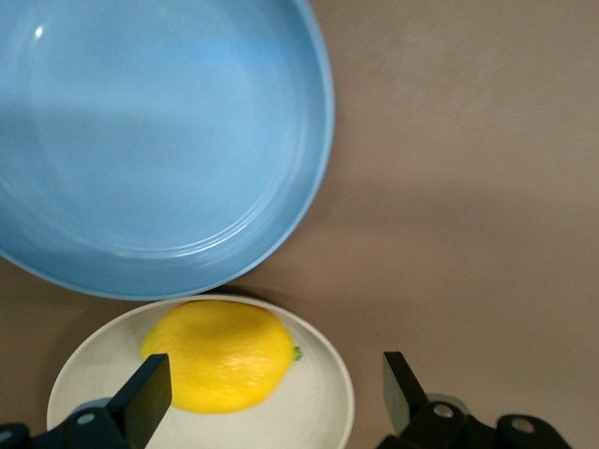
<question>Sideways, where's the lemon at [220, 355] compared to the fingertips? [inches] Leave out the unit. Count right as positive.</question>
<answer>-1.4</answer>
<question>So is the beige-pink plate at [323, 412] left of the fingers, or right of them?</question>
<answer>right</answer>
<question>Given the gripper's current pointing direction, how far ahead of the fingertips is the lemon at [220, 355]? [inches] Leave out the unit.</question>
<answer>1.5</answer>
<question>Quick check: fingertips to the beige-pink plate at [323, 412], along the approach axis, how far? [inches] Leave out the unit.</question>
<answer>3.1</answer>
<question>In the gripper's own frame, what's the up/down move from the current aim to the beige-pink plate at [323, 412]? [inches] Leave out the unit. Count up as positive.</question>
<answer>-3.2</answer>
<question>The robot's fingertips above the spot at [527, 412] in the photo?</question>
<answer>yes</answer>
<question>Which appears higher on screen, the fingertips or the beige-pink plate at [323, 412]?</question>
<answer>the fingertips</answer>
